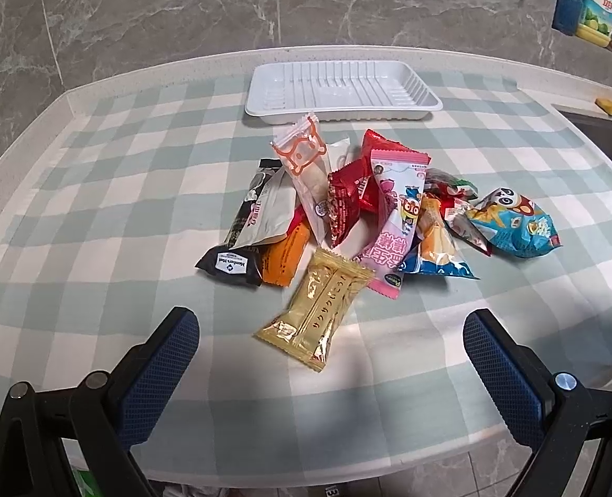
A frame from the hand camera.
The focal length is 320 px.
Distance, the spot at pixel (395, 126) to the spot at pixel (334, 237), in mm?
239
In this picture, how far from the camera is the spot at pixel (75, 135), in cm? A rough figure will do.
47
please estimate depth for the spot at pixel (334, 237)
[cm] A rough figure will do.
28
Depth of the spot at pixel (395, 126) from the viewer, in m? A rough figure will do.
0.42
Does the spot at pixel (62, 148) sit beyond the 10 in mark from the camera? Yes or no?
Yes.
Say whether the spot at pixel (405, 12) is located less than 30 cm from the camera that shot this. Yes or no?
No.
